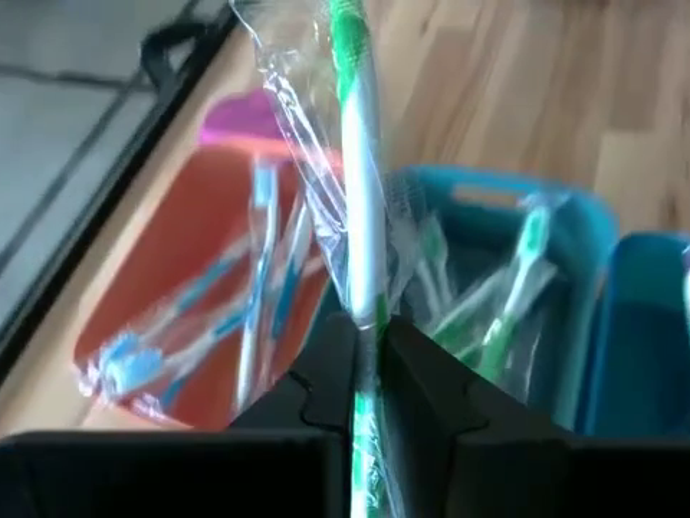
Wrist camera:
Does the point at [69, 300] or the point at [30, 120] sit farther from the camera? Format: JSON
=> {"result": "point at [30, 120]"}
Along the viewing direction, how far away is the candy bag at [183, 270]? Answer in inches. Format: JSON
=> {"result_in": null}
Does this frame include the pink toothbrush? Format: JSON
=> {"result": false}
